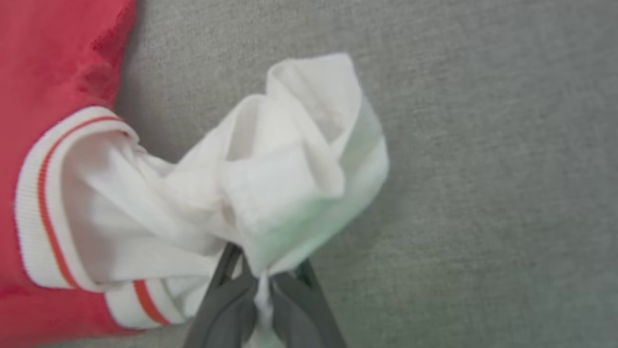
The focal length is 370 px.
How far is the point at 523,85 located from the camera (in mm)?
140

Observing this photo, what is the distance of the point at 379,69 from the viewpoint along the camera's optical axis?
0.489 ft

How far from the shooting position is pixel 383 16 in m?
0.156

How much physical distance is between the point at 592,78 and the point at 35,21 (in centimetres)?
23.5

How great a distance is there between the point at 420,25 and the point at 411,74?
0.070 feet

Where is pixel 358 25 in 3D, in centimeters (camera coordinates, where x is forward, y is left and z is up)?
(15.6, -1.9, 5.9)

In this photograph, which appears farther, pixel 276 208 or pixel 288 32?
pixel 288 32

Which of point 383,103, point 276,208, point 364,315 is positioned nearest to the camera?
point 276,208

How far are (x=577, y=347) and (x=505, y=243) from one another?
0.036 m

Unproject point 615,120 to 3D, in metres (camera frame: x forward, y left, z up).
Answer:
(0.131, -0.099, 0.017)

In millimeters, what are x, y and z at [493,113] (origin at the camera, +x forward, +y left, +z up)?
(138, -63, 20)

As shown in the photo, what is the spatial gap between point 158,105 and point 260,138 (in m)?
0.089

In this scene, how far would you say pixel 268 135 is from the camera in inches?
3.38

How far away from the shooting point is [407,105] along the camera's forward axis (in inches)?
5.64

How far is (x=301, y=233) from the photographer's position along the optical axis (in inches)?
3.14

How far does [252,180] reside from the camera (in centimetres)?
7.3

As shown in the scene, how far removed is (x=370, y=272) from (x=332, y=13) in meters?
0.105

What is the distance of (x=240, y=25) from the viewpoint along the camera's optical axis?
16.3 cm

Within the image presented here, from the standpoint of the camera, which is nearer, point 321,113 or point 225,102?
point 321,113

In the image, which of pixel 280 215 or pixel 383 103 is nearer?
pixel 280 215

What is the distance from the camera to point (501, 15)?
0.491 ft

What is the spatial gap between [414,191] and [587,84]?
6.8 centimetres

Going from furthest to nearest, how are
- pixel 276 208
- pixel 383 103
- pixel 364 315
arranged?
pixel 383 103 → pixel 364 315 → pixel 276 208
